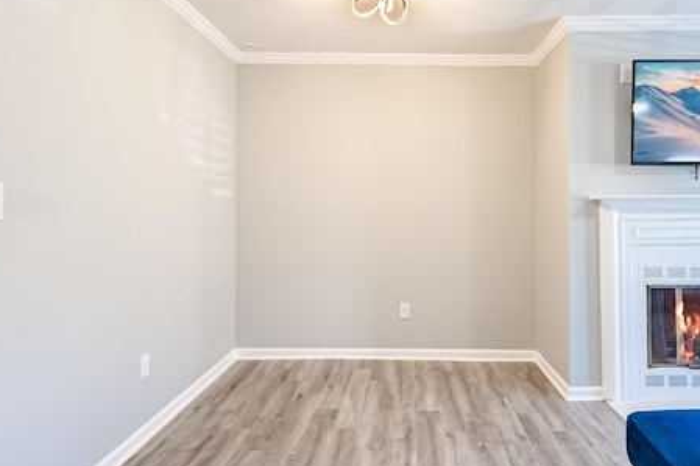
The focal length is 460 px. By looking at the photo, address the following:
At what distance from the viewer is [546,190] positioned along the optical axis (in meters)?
3.39

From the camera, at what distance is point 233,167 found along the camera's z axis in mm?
3895

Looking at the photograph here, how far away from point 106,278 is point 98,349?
32 cm

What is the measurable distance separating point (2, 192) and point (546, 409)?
2943 millimetres

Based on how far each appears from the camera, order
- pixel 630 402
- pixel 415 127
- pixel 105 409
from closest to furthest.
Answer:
1. pixel 105 409
2. pixel 630 402
3. pixel 415 127

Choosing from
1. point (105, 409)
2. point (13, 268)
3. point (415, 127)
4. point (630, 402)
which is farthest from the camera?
point (415, 127)

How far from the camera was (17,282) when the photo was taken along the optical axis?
182 centimetres

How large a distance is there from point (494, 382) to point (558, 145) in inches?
69.7

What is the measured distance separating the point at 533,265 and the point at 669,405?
135 centimetres

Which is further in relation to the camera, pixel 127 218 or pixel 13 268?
pixel 127 218

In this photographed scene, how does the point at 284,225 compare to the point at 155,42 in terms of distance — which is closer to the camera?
the point at 155,42

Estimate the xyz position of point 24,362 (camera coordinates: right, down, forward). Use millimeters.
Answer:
(-1162, 461, 1850)

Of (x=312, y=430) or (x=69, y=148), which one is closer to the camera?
(x=69, y=148)

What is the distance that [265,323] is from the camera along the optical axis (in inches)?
158

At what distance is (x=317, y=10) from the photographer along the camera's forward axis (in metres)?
2.95

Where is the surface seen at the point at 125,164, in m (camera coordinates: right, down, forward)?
(-1.11, -0.35, 2.46)

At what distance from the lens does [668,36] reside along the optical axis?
2.80 meters

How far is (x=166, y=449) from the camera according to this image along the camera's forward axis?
2594mm

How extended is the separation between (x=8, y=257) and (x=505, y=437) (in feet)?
7.89

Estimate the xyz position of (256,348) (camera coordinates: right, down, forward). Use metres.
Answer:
(-0.75, 0.95, 4.03)

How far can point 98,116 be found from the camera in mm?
2241

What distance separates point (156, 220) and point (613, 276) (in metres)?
2.80

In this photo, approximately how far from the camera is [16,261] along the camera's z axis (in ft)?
5.92
